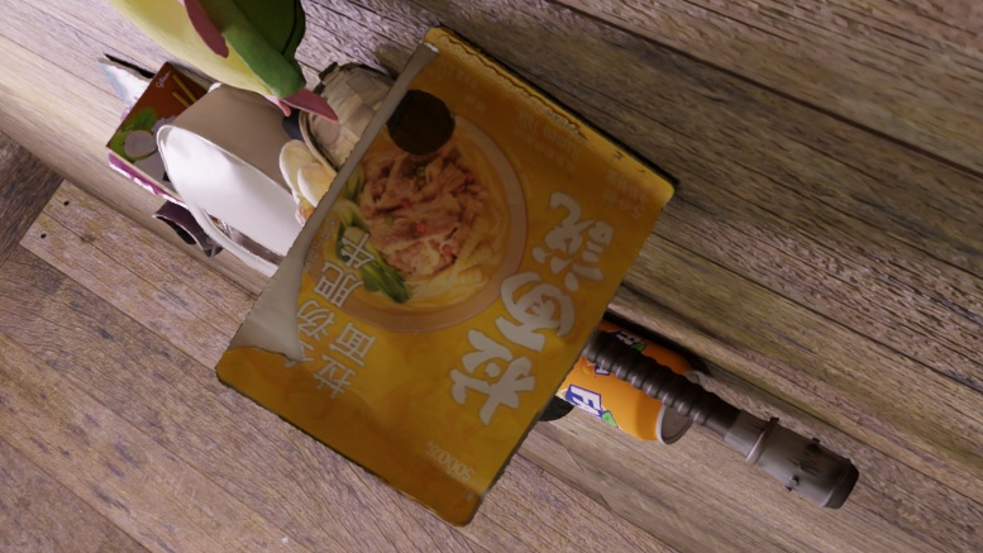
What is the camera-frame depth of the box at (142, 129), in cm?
127.4
